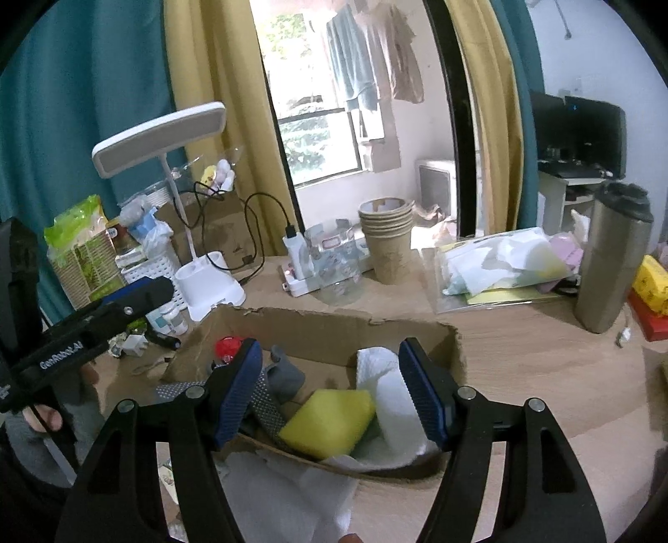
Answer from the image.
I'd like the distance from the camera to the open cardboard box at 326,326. Roughly 0.241 m.
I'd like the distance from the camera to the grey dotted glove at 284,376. Roughly 0.229 m.
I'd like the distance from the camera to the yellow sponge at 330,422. Roughly 0.162 m.
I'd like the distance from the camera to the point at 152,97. Roughly 0.408 m.
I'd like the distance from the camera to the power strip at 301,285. Roughly 0.385 m.
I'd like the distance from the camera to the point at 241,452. Roughly 0.171 m.
